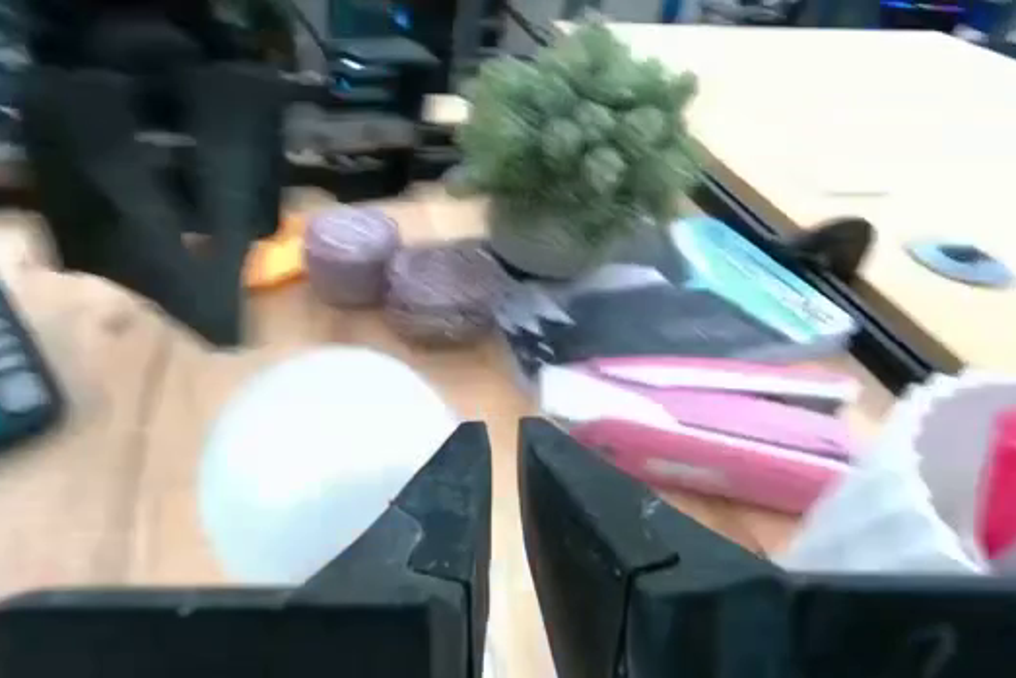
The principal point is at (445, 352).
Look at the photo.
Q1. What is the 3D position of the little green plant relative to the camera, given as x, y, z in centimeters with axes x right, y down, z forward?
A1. 6.4, -10.5, 31.5

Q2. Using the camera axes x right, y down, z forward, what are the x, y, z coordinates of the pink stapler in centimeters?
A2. 12.4, 3.8, 29.5

